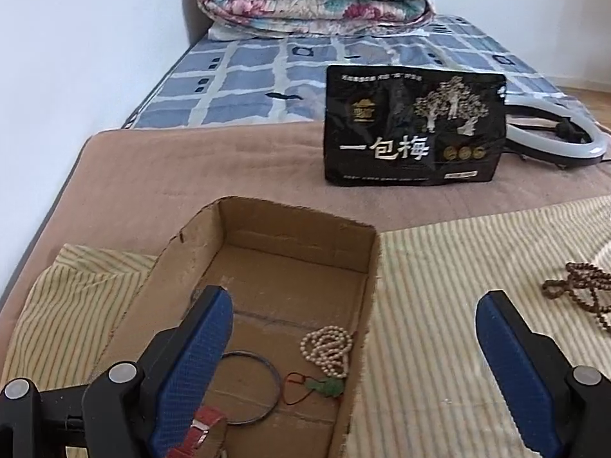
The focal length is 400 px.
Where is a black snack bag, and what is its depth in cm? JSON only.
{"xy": [404, 125], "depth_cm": 48.3}
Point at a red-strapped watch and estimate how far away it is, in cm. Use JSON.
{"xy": [200, 456], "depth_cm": 19.3}
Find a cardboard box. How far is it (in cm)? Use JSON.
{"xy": [297, 271], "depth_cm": 37.9}
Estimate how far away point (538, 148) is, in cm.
55.7
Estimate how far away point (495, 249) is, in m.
0.419
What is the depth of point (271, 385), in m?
0.281
